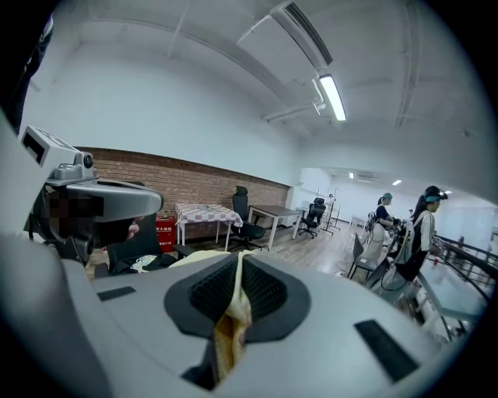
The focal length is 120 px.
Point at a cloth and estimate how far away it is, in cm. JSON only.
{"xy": [187, 211], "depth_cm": 140.2}
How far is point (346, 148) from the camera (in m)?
2.360
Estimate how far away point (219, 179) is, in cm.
209.9
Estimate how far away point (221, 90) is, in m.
1.585
